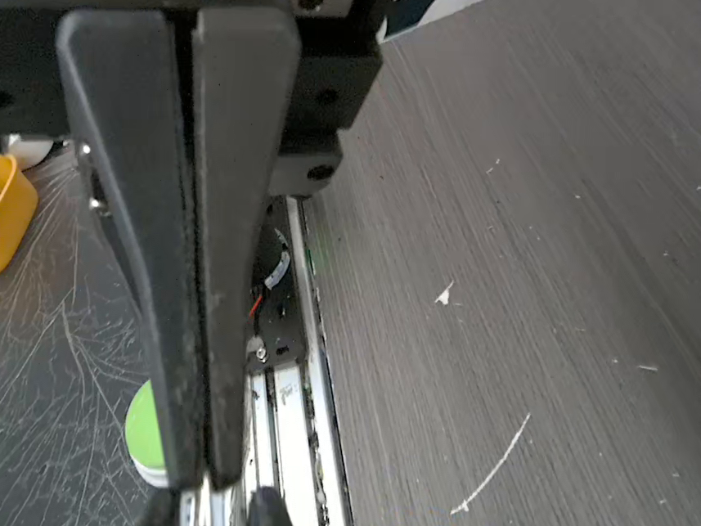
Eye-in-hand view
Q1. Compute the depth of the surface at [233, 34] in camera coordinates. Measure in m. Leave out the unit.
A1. 0.096

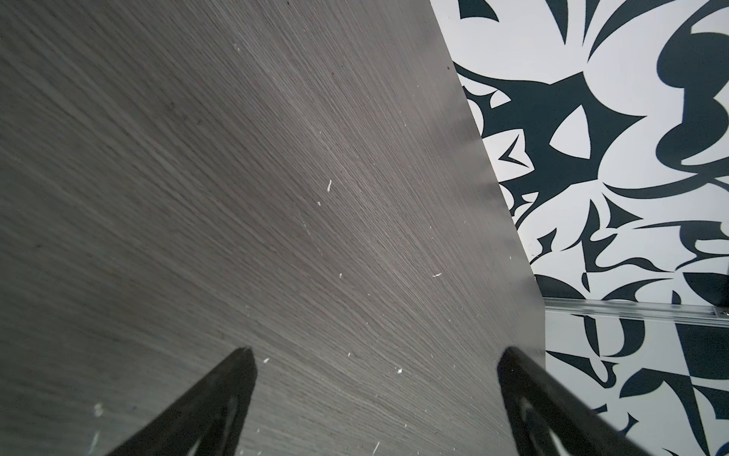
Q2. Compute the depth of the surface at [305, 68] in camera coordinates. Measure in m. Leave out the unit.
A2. 0.202

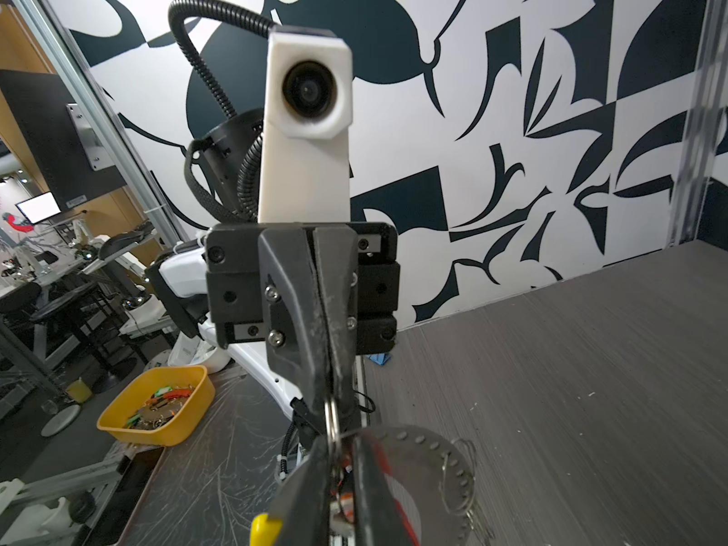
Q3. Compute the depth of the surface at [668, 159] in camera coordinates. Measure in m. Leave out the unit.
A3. 0.652

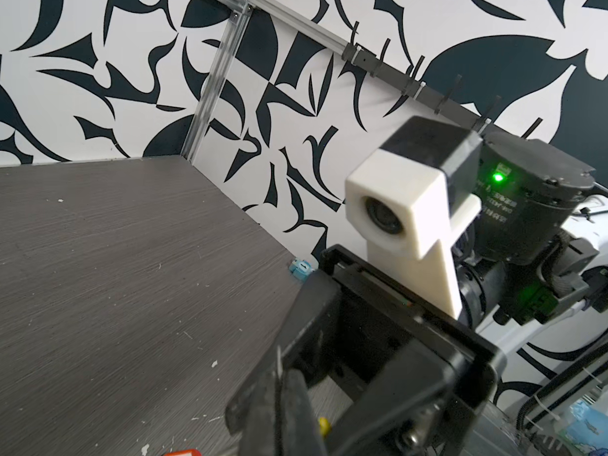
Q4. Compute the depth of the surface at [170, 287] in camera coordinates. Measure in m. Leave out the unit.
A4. 0.545

